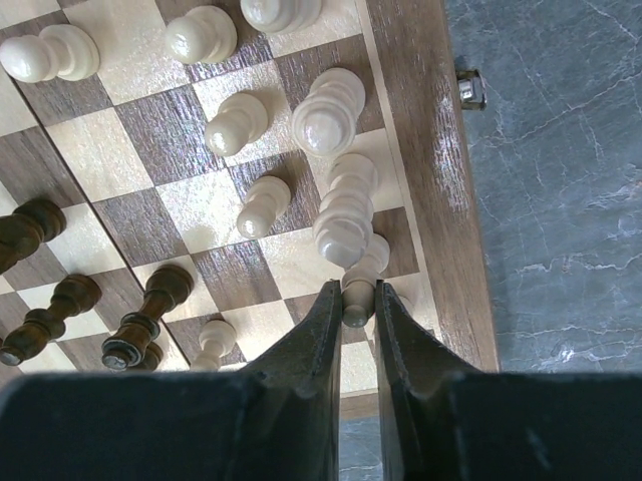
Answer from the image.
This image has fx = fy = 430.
Question: relative to the pale pawn located at x=58, y=54, is the checkered wooden board located at x=90, y=144 down or up in the photo
Answer: down

Question: If I jog the gripper right, will it be heading away from the pale pawn located at x=58, y=54?
Answer: yes

Question: On which side of the gripper's jaws does the checkered wooden board located at x=90, y=144 appear in the photo, left or right?
Answer: left

